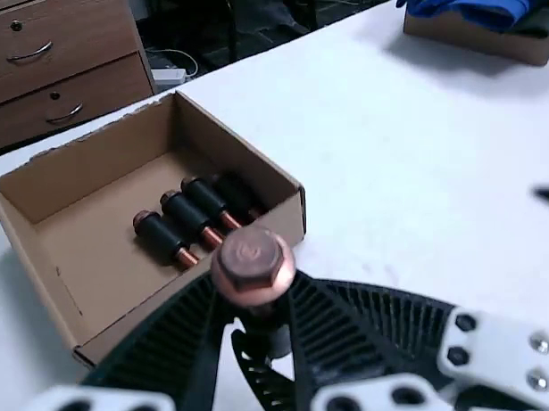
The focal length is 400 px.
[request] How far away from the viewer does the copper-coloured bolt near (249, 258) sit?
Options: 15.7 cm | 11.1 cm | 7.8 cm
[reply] 11.1 cm
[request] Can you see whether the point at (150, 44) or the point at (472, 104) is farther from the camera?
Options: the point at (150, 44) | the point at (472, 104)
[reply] the point at (150, 44)
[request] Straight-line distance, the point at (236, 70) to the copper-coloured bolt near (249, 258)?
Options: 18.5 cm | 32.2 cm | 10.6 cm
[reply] 32.2 cm
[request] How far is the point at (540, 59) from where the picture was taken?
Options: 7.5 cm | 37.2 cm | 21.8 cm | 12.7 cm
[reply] 37.2 cm
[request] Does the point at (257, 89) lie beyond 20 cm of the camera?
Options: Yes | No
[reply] Yes
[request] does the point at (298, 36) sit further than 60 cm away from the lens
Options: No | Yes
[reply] Yes
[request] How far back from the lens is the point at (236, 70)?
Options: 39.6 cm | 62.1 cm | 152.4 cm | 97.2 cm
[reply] 39.6 cm
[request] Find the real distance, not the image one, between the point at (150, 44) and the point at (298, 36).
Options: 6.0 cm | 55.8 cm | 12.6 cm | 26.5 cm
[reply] 55.8 cm
